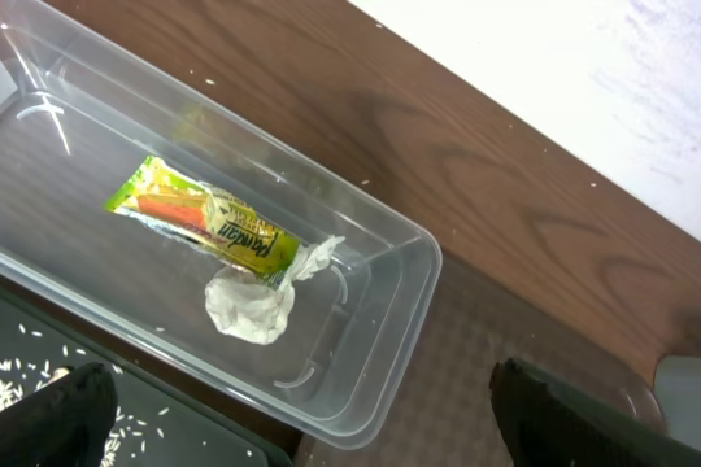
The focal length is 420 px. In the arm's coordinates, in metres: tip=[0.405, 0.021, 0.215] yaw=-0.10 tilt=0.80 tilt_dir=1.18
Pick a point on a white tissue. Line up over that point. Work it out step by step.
White tissue: at (249, 309)
Where the gripper would land: (211, 370)
Gap right in the image ≈ 0.022 m
Gap up in the image ≈ 0.040 m
Image right, in the arm's axes = (cos(yaw), sin(yaw)) = (cos(-0.10), sin(-0.10)) = (0.995, -0.100)
Image up, in the arm's axes = (-sin(yaw), cos(yaw)) = (0.100, 0.995)
Move = gap right · image right + gap up · image up = 0.022 · (0.995, -0.100) + 0.040 · (0.100, 0.995) = (0.026, 0.038) m
New position = tip + move = (0.405, 0.021) + (0.026, 0.038) = (0.431, 0.059) m
Length of the move = √(0.026² + 0.038²) = 0.046 m
Lined up to begin with (within 0.02 m)? 0.046 ≥ 0.02, so no
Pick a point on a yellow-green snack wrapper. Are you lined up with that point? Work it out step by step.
Yellow-green snack wrapper: at (188, 209)
Where the gripper would land: (211, 370)
Gap right in the image ≈ -0.024 m
Gap up in the image ≈ 0.110 m
Image right, in the arm's axes = (cos(yaw), sin(yaw)) = (cos(-0.10), sin(-0.10)) = (0.995, -0.100)
Image up, in the arm's axes = (-sin(yaw), cos(yaw)) = (0.100, 0.995)
Move = gap right · image right + gap up · image up = -0.024 · (0.995, -0.100) + 0.110 · (0.100, 0.995) = (-0.013, 0.112) m
New position = tip + move = (0.405, 0.021) + (-0.013, 0.112) = (0.392, 0.133) m
Length of the move = √((-0.013)² + 0.112²) = 0.113 m
Lined up (within 0.02 m)? 0.113 ≥ 0.02, so no
